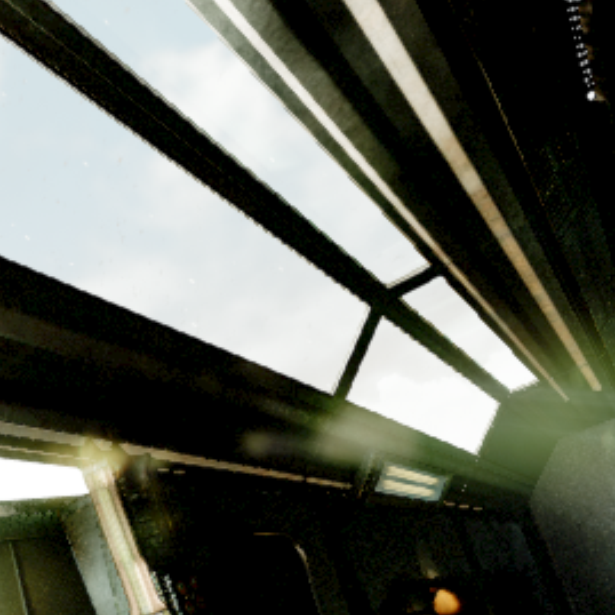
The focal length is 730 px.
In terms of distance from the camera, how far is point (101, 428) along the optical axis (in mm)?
2882

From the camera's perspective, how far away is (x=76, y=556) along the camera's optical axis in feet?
10.0

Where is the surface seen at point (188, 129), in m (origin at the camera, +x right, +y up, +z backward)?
(-0.46, 0.62, -2.83)

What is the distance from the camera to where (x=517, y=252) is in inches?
187

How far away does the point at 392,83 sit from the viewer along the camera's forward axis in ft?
9.95

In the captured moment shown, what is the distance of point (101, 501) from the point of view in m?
2.70

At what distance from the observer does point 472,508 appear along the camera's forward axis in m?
8.23

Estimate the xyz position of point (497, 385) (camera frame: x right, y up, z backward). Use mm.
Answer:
(1751, -818, -7264)

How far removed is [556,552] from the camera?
1032 cm

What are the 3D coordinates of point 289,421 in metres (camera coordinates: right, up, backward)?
(-0.12, -0.68, -4.18)

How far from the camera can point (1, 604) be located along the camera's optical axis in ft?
9.42

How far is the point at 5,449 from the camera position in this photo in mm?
2503
